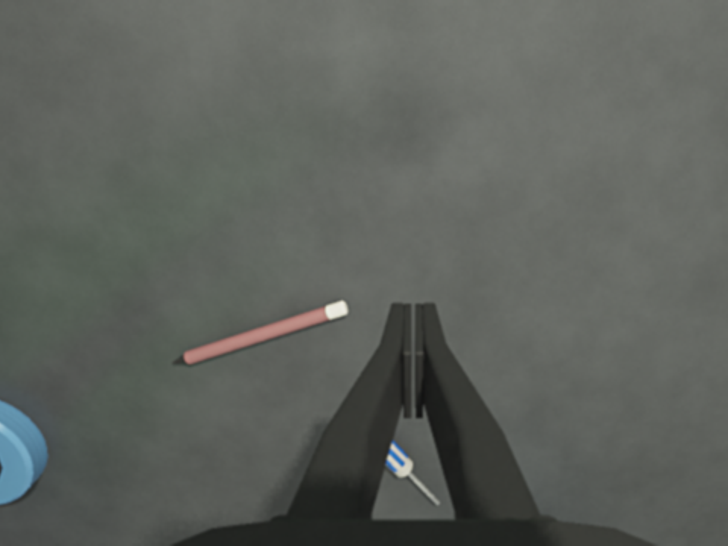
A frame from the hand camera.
Q: From where the camera stands, is pixel x=205, y=65 or the screwdriver at x=404, y=467 closer?
A: pixel x=205, y=65
Q: Estimate depth: the pen at x=263, y=334. (Unit: mm) No need to be exact.
A: 372 millimetres
Q: Determine the distance from pixel x=205, y=65 to the pen at x=263, y=334. (Unit: mm) No need to be exact.
A: 174 millimetres
Q: Depth check: which is nearer the camera, pixel x=199, y=407 or pixel x=642, y=191?
A: pixel x=642, y=191
